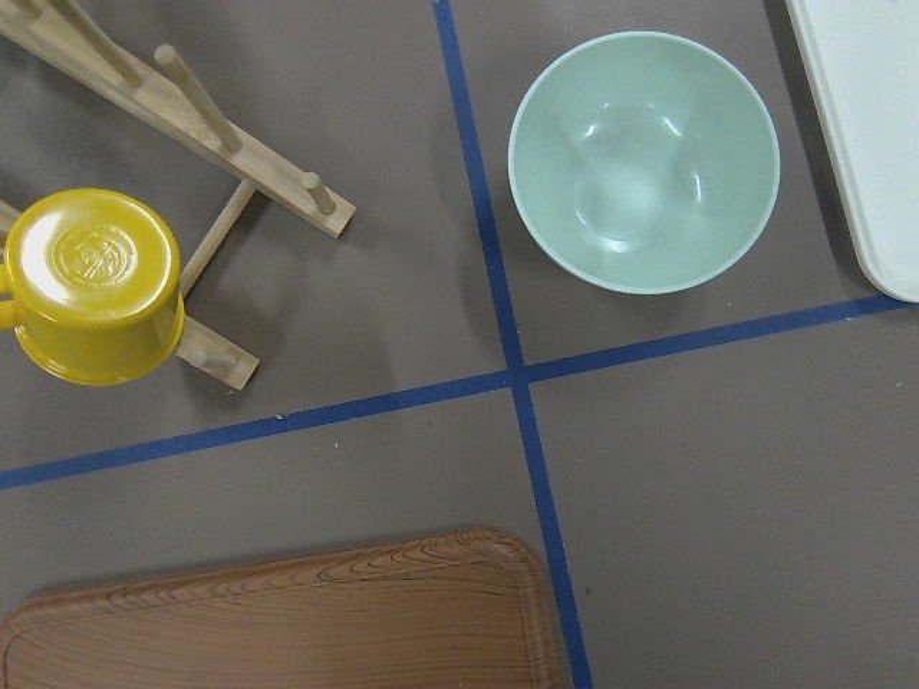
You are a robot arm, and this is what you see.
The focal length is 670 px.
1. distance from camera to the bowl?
37 cm
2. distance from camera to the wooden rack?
36 cm
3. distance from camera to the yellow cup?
28 cm
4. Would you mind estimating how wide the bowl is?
13 cm
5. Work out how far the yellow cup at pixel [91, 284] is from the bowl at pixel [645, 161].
28 cm
